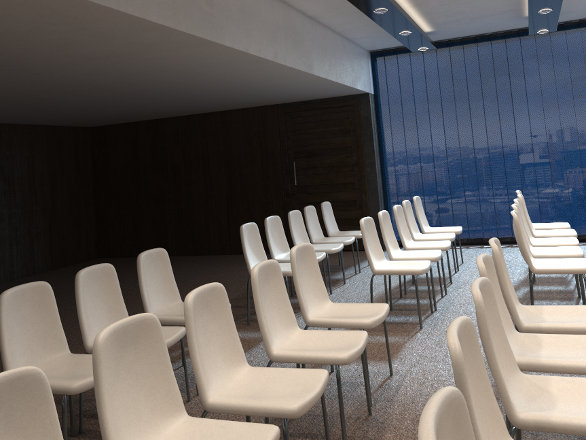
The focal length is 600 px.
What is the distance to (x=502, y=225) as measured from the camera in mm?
8900

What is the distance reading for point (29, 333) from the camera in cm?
338

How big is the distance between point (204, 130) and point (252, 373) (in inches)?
307

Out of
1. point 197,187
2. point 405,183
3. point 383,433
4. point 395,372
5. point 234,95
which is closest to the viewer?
point 383,433

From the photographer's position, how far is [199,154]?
10.4 meters

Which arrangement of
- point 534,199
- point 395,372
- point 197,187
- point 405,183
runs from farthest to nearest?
point 197,187 > point 405,183 > point 534,199 > point 395,372

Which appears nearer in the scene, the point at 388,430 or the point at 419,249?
the point at 388,430

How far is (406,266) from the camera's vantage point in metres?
5.41

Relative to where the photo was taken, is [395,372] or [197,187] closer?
[395,372]

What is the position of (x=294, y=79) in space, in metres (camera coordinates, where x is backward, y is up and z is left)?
(-7.12, 1.70, -0.02)

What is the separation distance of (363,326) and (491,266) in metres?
0.89

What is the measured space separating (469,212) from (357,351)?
6353mm

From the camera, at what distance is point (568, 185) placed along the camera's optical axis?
8.48m

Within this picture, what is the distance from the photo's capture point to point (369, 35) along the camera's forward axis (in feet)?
26.4

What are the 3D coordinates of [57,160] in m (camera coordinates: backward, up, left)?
(-10.43, 1.03, 4.13)

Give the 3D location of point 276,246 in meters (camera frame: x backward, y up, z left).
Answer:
(-6.49, -0.27, 0.18)

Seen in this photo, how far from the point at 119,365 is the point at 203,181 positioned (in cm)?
826

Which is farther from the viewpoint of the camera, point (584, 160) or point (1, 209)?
point (1, 209)

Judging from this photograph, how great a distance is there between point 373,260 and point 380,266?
0.27 feet

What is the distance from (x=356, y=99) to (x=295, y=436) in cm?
667

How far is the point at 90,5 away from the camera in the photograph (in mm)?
3369

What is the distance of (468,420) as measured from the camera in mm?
1470

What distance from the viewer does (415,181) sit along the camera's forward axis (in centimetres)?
929
